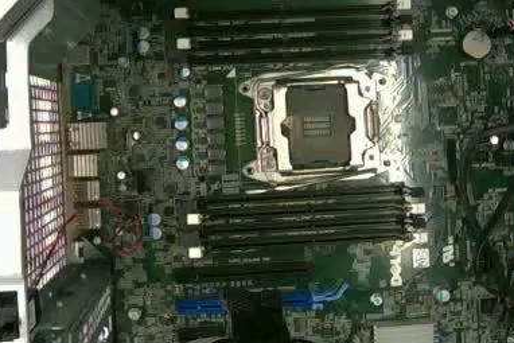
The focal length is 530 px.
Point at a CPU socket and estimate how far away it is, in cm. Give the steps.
Pixel: (316, 119)
Edge pixels: (256, 128), (377, 122)
Size in the image = sqrt((377 - 256)^2 + (128 - 122)^2) = 121 px
Physical size: about 8.2 cm
Distance = focal length * physical size / size in the image = 530 * 8.2 / 121 = 35.9 cm
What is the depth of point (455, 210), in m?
0.36
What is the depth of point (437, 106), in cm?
36.4
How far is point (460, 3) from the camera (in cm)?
36.7
